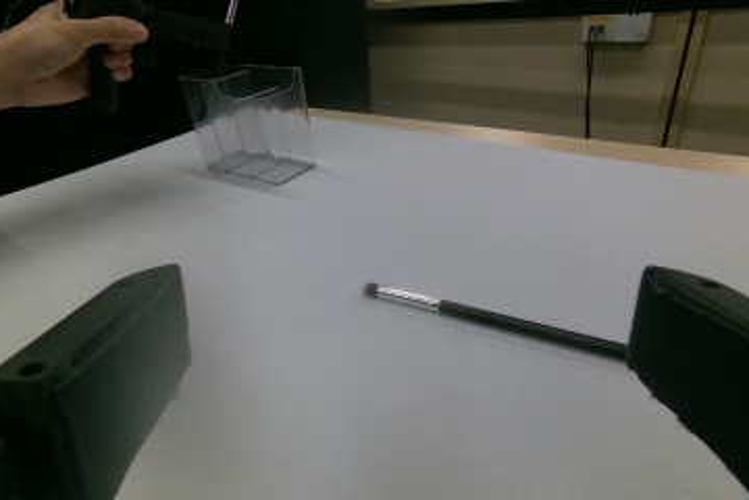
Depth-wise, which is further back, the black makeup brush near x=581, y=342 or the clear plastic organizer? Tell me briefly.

The more distant is the clear plastic organizer.

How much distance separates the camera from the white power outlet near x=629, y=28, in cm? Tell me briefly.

122.7 centimeters or so.

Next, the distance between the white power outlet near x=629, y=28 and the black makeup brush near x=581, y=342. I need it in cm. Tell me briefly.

They're about 134.7 centimeters apart.

